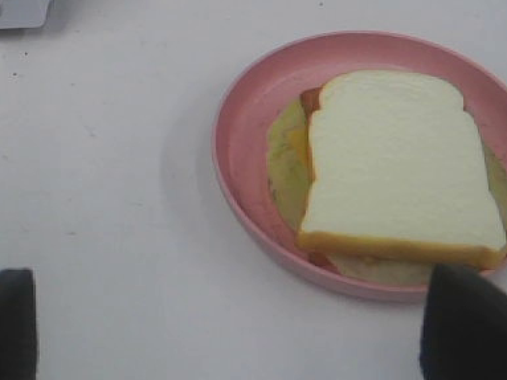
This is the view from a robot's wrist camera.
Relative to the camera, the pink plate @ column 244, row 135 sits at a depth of 45 cm.
